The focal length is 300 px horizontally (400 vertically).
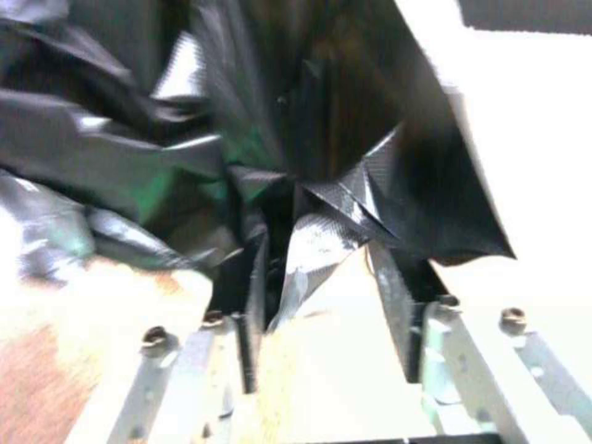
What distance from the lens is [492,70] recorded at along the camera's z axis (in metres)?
0.48
